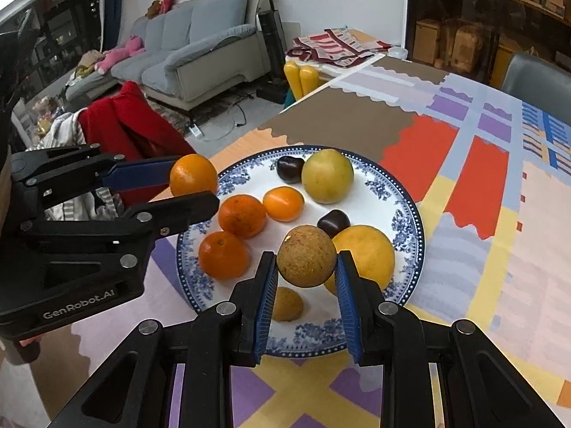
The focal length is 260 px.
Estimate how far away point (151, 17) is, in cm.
253.5
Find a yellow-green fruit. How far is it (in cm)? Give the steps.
Position in the image: (326, 172)
Opposite edges: (309, 158), (346, 195)
Size in the image = sqrt((346 - 309)**2 + (195 - 158)**2) = 52 px
Actual size ~ 4.8 cm
Distance from the camera = focal length * actual size / size in the image = 260 * 4.8 / 52 = 24.0 cm
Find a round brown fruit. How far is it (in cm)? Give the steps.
Position in the image: (305, 259)
Opposite edges: (294, 285), (320, 229)
Size in the image = sqrt((320 - 294)**2 + (285 - 229)**2) = 62 px
Actual size ~ 2.8 cm
Distance from the camera = focal length * actual size / size in the image = 260 * 2.8 / 62 = 11.7 cm
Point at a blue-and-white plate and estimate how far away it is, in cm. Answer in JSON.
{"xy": [377, 201], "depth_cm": 24.9}
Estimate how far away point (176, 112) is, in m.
2.021
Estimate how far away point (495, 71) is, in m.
0.859
